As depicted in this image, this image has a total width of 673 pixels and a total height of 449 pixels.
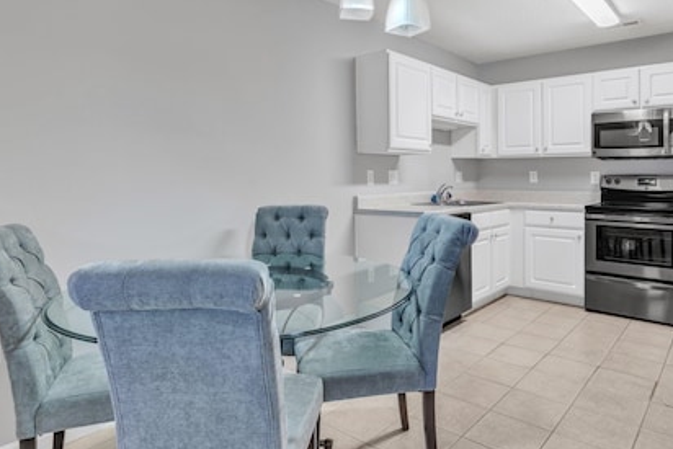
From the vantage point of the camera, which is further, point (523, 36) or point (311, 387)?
point (523, 36)

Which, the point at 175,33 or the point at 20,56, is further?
the point at 175,33

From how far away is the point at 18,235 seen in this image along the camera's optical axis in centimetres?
176

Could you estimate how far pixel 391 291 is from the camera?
5.79 ft

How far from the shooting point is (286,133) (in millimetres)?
2980

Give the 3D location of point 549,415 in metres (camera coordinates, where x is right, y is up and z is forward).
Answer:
(1.05, -0.92, 2.28)

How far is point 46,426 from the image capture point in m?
1.56

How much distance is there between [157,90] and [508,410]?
95.0 inches

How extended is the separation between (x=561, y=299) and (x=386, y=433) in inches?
100

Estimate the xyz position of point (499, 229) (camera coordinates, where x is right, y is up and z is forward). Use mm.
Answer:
(1445, -29, 3947)

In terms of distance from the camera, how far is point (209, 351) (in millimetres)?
1078

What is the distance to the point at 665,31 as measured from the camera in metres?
3.61

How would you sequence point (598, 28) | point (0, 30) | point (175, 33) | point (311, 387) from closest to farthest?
point (311, 387) → point (0, 30) → point (175, 33) → point (598, 28)

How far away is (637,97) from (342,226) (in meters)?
2.73

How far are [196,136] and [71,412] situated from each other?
1.44m

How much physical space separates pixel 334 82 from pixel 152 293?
8.54 feet

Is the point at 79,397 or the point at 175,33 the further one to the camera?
the point at 175,33

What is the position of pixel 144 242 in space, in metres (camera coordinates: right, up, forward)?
(-0.96, -0.08, 2.38)

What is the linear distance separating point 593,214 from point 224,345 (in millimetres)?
3540

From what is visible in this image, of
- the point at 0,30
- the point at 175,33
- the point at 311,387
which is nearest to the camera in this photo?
the point at 311,387

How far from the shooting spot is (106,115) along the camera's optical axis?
2195mm

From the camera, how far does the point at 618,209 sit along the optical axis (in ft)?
11.8

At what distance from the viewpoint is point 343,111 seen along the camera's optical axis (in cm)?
336
